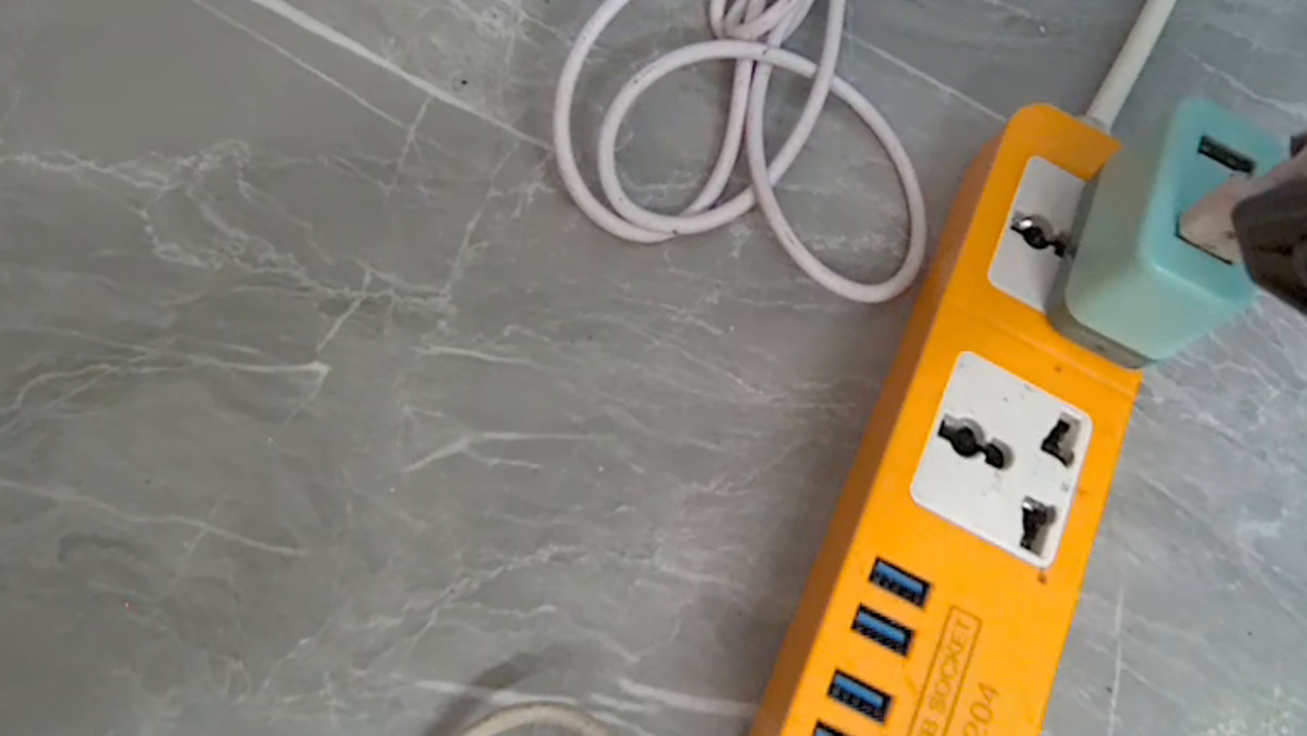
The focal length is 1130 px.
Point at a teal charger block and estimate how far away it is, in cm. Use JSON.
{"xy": [1146, 289], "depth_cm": 22.3}
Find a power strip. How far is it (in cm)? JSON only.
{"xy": [921, 654], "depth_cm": 22.5}
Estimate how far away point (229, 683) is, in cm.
22.3
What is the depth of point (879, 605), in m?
0.23
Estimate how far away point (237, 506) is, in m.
0.23
